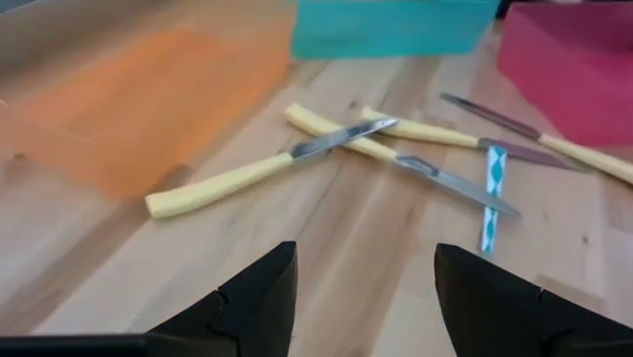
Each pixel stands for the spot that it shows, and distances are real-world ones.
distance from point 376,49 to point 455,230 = 255 mm
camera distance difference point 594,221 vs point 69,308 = 72 mm
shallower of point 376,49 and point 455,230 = point 455,230
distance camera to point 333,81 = 414 mm
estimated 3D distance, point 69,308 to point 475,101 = 397 mm
